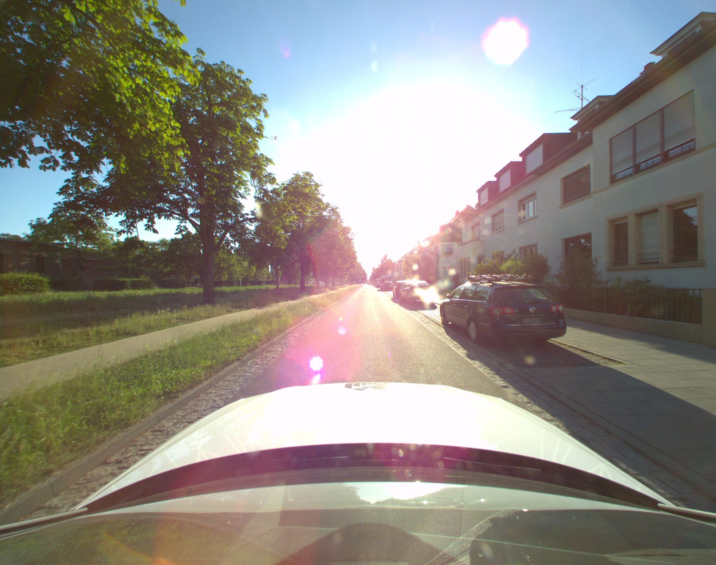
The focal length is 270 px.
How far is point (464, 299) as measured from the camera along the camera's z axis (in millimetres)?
7523

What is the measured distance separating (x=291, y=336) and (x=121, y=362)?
156 inches

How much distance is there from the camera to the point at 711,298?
544cm

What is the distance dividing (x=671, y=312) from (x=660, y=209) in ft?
11.8

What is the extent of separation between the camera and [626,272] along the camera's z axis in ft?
30.4

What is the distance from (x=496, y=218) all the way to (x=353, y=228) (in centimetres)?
2681

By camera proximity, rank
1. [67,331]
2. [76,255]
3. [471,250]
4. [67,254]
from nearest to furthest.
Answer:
[67,331]
[471,250]
[67,254]
[76,255]

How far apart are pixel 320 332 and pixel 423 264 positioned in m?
31.6

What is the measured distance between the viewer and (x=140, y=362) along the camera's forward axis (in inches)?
186

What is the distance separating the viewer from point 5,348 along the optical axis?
5.04 metres

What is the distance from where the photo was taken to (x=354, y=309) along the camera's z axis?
48.9 feet

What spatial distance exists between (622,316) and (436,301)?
1105 cm

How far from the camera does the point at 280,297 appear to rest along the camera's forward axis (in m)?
20.2

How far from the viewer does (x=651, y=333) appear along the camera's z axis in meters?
6.58

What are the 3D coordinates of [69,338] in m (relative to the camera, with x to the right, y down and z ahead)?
(-6.94, 1.34, 6.33)

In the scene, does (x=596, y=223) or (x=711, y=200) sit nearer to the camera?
(x=711, y=200)

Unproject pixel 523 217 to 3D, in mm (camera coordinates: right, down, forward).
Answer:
(11475, -4492, 19146)

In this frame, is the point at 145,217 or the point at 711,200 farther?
the point at 145,217

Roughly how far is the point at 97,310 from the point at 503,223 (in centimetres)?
2415

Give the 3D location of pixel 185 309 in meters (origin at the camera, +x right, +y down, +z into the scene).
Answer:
(-8.11, 1.27, 12.23)

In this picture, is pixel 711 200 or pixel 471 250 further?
pixel 471 250

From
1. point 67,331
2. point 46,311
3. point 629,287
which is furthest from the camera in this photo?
point 46,311

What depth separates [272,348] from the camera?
6.57 metres
